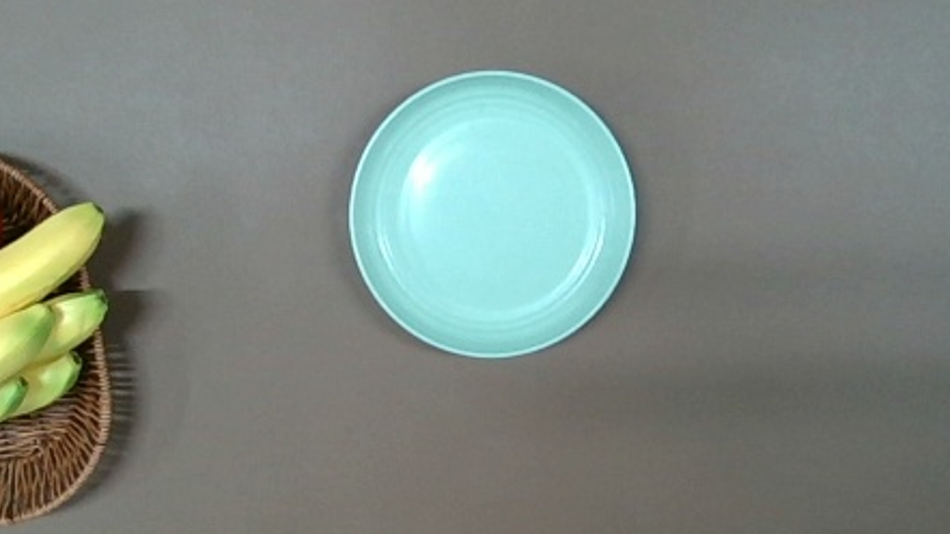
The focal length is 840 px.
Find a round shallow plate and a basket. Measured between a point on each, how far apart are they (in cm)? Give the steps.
Round shallow plate: at (490, 203), depth ≈ 59.9 cm
Basket: at (11, 472), depth ≈ 63.5 cm
Difference in the image plane ≈ 41.5 cm
Depth difference = 63.5 - 59.9 = 3.6 cm
Total distance = √(difference in the image plane² + depth difference²) = √(41.5² + 3.6²) = 41.7 cm
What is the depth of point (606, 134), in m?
0.570
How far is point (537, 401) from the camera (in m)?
0.626
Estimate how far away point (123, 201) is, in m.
0.610
